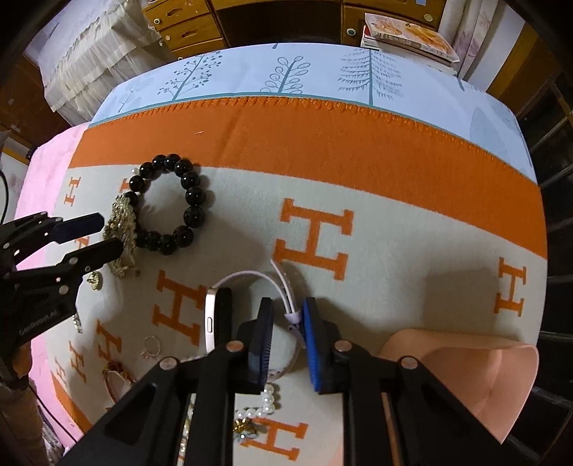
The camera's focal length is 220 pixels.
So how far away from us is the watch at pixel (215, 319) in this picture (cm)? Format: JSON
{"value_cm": 11.8}
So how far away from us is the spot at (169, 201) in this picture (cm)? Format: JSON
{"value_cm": 15.6}
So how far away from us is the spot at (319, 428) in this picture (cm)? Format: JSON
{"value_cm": 11.3}
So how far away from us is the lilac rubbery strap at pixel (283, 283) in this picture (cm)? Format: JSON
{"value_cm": 12.7}
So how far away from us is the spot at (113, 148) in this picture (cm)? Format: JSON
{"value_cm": 18.7}
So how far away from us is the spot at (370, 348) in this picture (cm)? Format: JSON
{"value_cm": 11.9}
